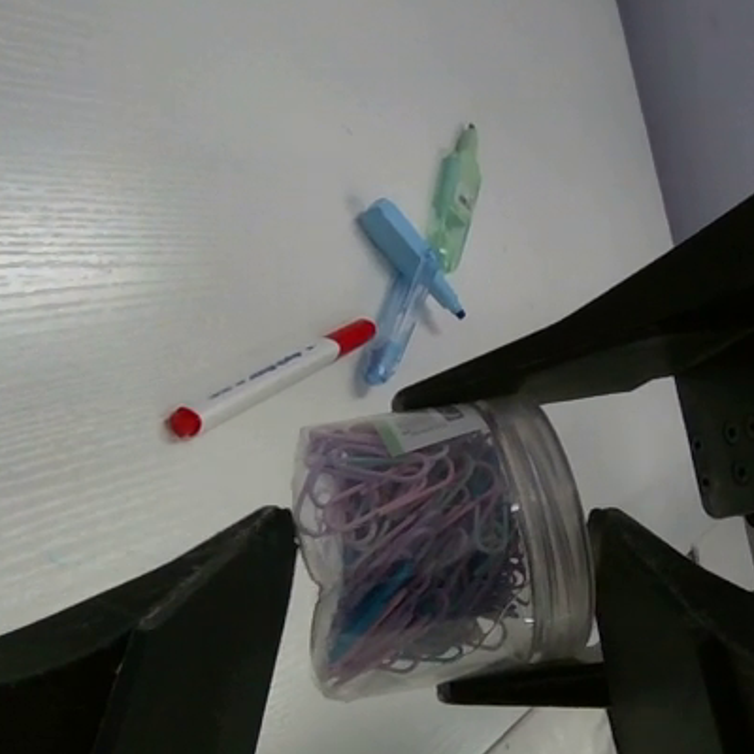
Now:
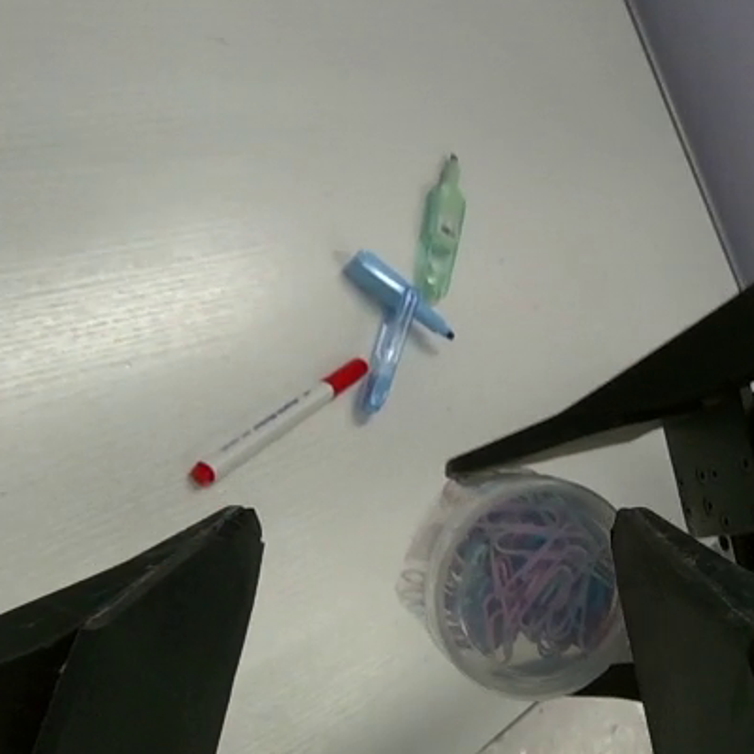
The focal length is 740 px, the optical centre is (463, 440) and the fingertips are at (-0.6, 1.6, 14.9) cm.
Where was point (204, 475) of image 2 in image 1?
[189, 424]
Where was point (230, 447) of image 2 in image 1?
[221, 396]
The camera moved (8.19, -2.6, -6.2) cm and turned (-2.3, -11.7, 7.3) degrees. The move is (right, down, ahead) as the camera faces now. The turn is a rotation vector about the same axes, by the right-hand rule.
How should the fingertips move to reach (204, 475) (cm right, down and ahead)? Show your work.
Match in image 1: (189, 424)
Lens distortion: small
Without the rotation = (189, 424) rotated by (2.3, 11.7, -7.3) degrees = (349, 420)
Disparity in x = 349 - 204 = 145 px
Pixels from centre = 349 - 463 = -114 px
Depth = (focal length * move right - pixels from centre * move ahead) / disparity = (740 * 8.19 - (-114) * (-6.2)) / 145 = (6060.6 - 706.8) / 145 = 5353.8 / 145 = 36.9 cm
Right of the camera = (x - centre x) * depth / focal length = (204 - 463) * 36.9 / 740 = -12.9 cm
Down from the camera = (y - centre y) * depth / focal length = (475 - 440) * 36.9 / 740 = 1.7 cm
From the fingertips = (right, down, depth) - fingertips = (-12.9, 1.7, 36.9) - (-0.6, 1.6, 14.9) = (-12.3, 0.1, 22.0) cm
Between the fingers? no
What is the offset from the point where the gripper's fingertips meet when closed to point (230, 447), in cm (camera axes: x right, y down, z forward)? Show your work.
Match in image 1: (221, 396)
Lens distortion: small
Without the rotation = (221, 396) rotated by (2.3, 11.7, -7.3) degrees = (374, 389)
Disparity in x = 374 - 230 = 144 px
Pixels from centre = 374 - 463 = -89 px
Depth = (focal length * move right - pixels from centre * move ahead) / disparity = (740 * 8.19 - (-89) * (-6.2)) / 144 = (6060.6 - 551.8) / 144 = 5508.8 / 144 = 38.3 cm
Right of the camera = (x - centre x) * depth / focal length = (230 - 463) * 38.3 / 740 = -12.1 cm
Down from the camera = (y - centre y) * depth / focal length = (447 - 440) * 38.3 / 740 = 0.4 cm
From the fingertips = (right, down, depth) - fingertips = (-12.1, 0.4, 38.3) - (-0.6, 1.6, 14.9) = (-11.5, -1.2, 23.4) cm
Between the fingers? no
